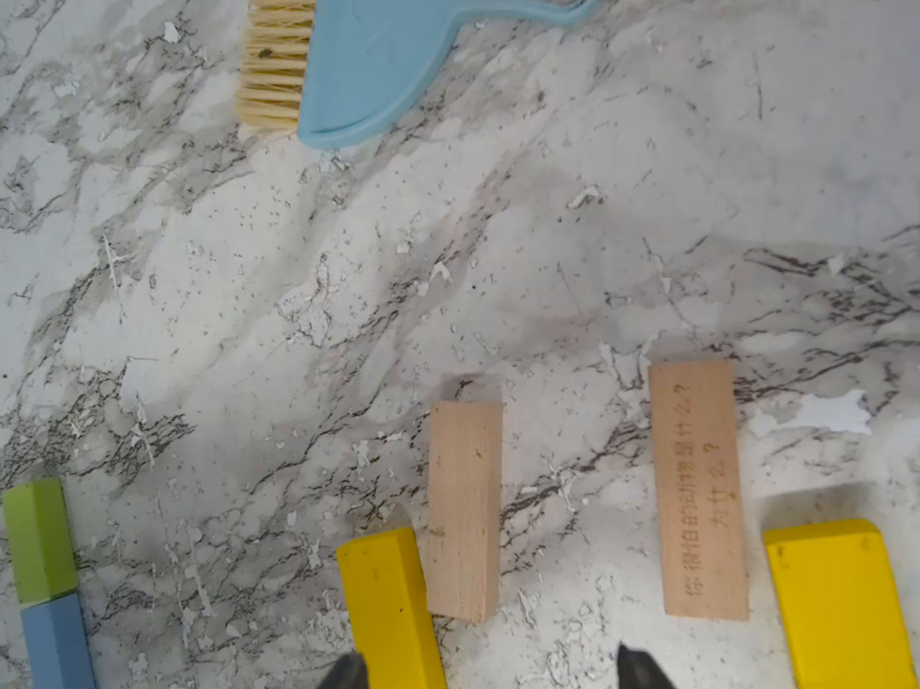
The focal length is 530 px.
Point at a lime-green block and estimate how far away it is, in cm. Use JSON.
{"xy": [31, 503], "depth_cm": 28.6}
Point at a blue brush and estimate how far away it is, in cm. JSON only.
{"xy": [351, 31], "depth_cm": 21.9}
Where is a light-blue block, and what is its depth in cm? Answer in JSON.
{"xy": [53, 621], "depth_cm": 28.2}
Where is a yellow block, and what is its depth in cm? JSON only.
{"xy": [829, 562], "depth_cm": 15.3}
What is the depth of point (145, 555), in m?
0.276
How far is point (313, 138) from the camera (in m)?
0.224
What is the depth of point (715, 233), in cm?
17.6
